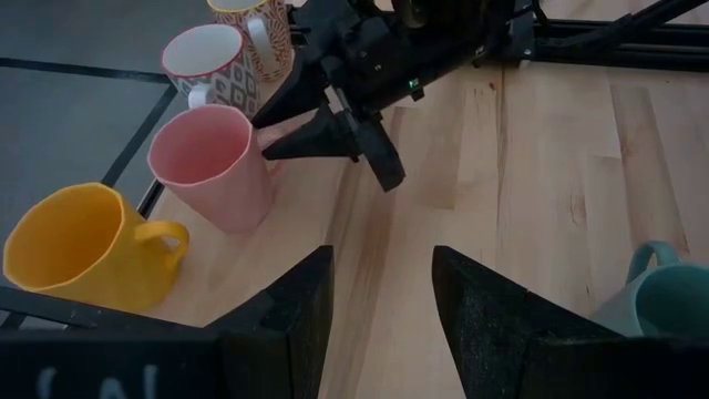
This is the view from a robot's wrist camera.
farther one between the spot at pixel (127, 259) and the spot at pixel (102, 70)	spot at pixel (102, 70)
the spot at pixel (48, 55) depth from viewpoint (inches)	80.6
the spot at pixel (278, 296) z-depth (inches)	2.8
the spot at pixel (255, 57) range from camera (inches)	16.9
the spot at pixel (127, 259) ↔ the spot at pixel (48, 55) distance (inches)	100.7
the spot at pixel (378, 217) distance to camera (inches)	16.1
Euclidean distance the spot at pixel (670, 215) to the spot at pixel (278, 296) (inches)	18.4
